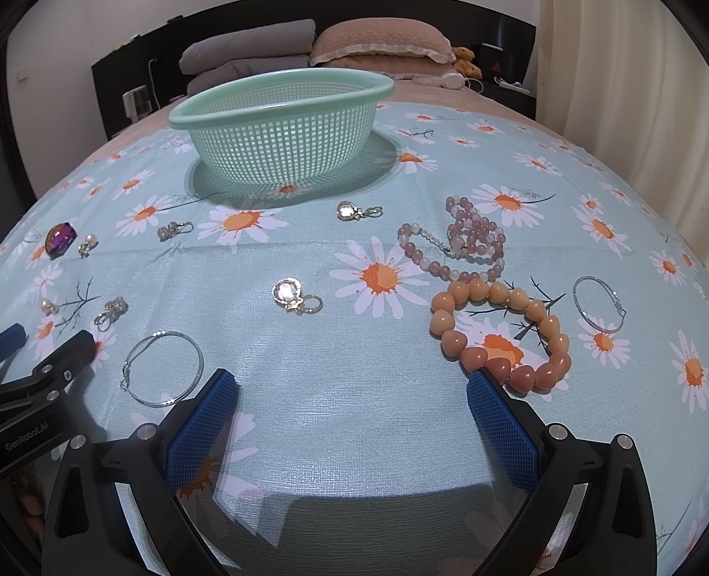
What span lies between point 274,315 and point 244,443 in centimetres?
6.4

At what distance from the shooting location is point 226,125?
147 mm

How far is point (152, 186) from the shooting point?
0.227 metres

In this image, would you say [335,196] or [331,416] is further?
[335,196]

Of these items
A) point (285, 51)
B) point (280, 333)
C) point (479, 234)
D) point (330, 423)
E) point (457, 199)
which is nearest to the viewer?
point (330, 423)

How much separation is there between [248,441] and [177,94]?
1.959 m

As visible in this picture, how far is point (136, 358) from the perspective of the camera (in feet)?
0.358

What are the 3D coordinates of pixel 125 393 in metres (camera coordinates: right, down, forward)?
(-0.107, 0.049, 0.094)

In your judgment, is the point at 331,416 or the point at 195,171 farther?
the point at 195,171

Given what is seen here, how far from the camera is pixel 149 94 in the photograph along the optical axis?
3.539 feet

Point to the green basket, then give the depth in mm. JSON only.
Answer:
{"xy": [279, 137], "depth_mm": 167}

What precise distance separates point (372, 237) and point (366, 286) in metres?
0.037

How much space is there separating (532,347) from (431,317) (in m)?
0.056

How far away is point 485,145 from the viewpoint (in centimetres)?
30.7

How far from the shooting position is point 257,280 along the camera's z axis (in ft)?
0.481

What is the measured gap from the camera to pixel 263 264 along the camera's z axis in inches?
6.06

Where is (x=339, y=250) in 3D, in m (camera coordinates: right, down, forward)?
(-0.009, -0.021, 0.162)

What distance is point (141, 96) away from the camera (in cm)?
102.2
